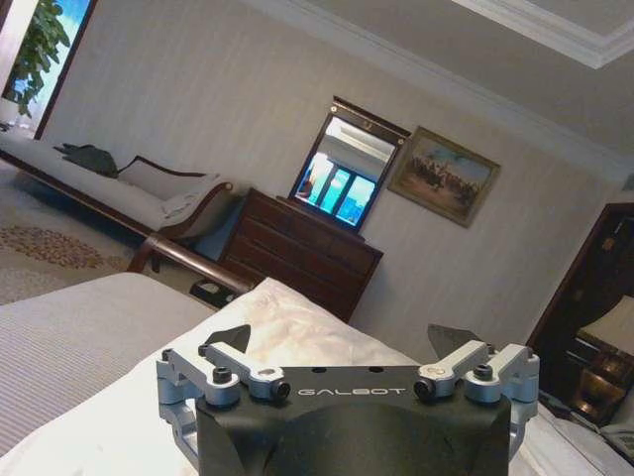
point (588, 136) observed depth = 10.3 feet.
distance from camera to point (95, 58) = 11.3 feet.
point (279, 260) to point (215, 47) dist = 6.5 feet.
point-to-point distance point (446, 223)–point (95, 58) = 11.2 feet.
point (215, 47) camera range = 11.1 feet.
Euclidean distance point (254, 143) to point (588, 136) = 9.1 feet.
